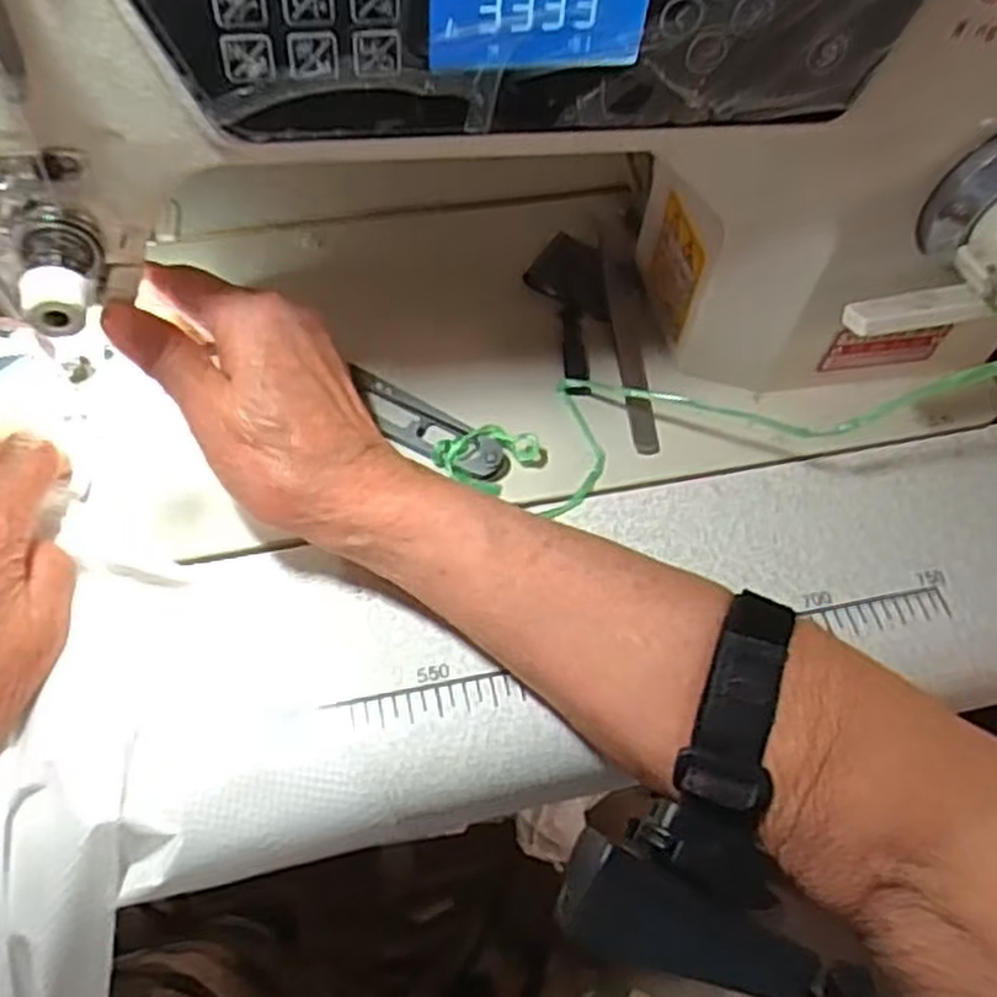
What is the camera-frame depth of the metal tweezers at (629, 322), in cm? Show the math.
Edges: (613, 217), (643, 455)
Physical size parallel to the image plane ≈ 11.1 cm
Size in pixels = √((643 - 613)² + (455 - 217)²) = 240 px
Focal length ≈ 880 px
Depth = focal length · physical size / size in pixels = 880 · 11.1 / 240 = 40.7 cm
